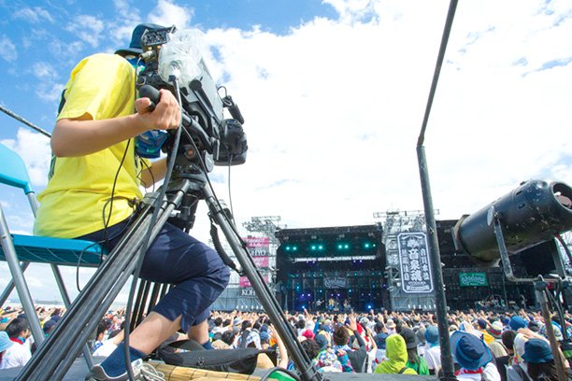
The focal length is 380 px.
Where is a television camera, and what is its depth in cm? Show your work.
Pixel: (194, 101)
Edges: (155, 30), (222, 164)
Size in pixels = √((222 - 155)² + (164 - 30)²) = 150 px
Physical size ≈ 55.9 cm
Depth = focal length · physical size / size in pixels = 380 · 55.9 / 150 = 141.6 cm
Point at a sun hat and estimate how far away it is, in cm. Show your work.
Pixel: (137, 39)
Edges: (121, 55), (153, 23)
Size in pixels = √((153 - 121)² + (55 - 23)²) = 45 px
Physical size ≈ 19.0 cm
Depth = focal length · physical size / size in pixels = 380 · 19.0 / 45 = 160.4 cm
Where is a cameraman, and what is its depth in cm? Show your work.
Pixel: (115, 190)
Edges: (81, 61), (165, 338)
Size in pixels = √((165 - 81)² + (338 - 61)²) = 289 px
Physical size ≈ 100.6 cm
Depth = focal length · physical size / size in pixels = 380 · 100.6 / 289 = 132.3 cm
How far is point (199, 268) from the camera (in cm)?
132.7
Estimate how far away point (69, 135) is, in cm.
118.4
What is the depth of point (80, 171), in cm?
138.4
